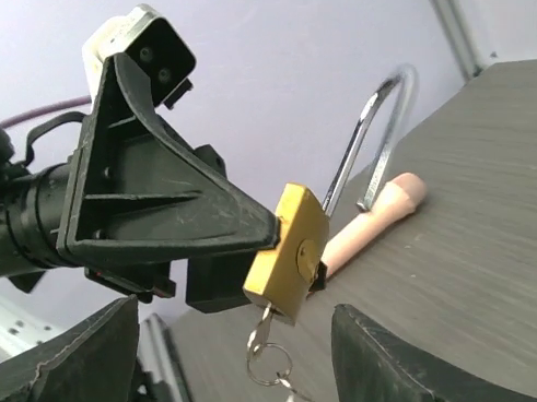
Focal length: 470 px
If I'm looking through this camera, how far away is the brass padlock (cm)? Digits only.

17.5

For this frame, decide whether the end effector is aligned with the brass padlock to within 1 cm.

Nope

